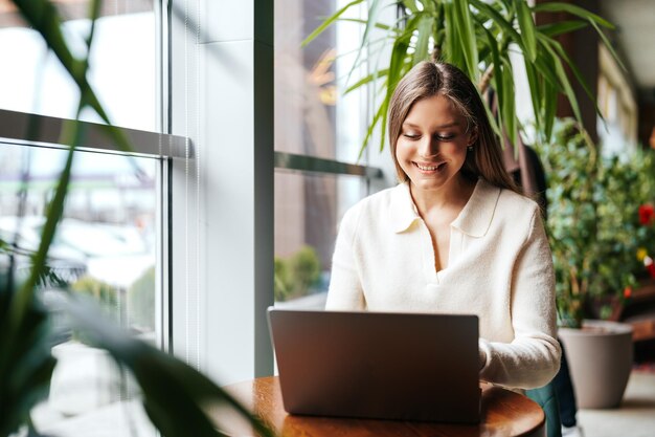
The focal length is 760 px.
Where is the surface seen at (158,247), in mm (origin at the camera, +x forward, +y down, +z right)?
(2070, 80, -463)

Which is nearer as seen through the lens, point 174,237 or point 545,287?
point 545,287

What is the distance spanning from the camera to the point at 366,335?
1.13 metres

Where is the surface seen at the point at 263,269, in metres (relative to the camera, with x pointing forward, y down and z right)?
(2.12, 0.14, -0.18)

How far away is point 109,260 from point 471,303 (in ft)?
2.82

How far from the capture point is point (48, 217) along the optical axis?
346 mm

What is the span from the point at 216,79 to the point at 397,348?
119 centimetres

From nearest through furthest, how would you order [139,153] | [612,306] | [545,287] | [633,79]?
[545,287] → [139,153] → [612,306] → [633,79]

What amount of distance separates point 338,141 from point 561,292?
1.63 meters

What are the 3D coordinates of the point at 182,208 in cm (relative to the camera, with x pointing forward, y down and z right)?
(211, -3, -40)

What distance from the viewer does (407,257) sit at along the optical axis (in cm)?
173

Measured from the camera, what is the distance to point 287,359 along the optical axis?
1200 millimetres

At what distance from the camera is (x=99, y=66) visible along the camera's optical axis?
70.5 inches

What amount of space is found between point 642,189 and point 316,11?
2780 millimetres

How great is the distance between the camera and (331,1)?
10.6 ft

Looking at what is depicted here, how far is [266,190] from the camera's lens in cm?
212

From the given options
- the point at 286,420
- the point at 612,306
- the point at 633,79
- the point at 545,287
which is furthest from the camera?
the point at 633,79

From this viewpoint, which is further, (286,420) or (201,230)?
(201,230)

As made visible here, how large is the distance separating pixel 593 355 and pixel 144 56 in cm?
303

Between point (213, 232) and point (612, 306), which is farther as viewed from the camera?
point (612, 306)

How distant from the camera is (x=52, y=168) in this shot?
5.24 ft

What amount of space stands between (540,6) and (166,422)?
2299 millimetres

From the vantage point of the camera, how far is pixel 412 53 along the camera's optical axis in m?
2.30
